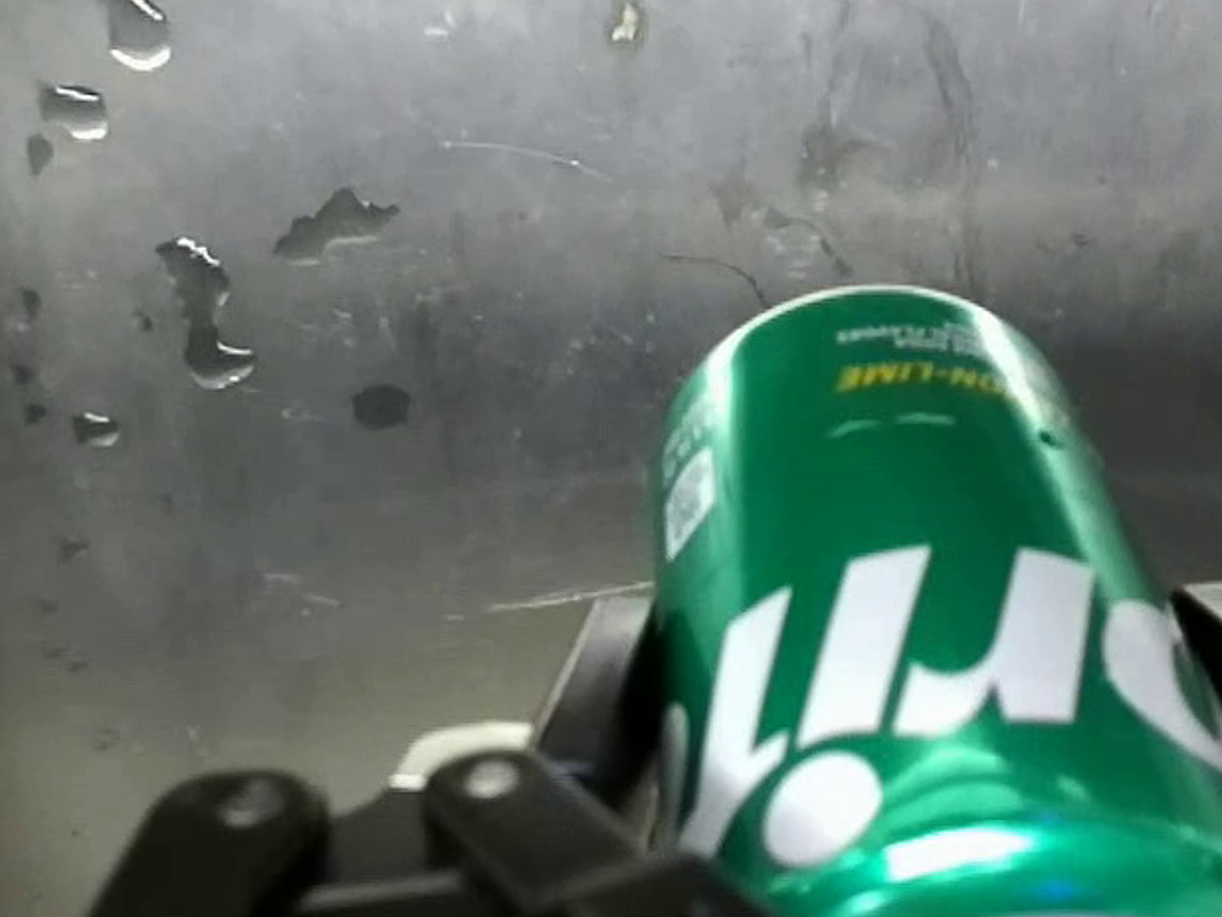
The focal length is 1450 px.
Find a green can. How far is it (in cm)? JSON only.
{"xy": [951, 773], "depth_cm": 12.0}
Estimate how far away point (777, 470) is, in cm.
15.6
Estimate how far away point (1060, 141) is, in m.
0.281
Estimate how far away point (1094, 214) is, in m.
0.286
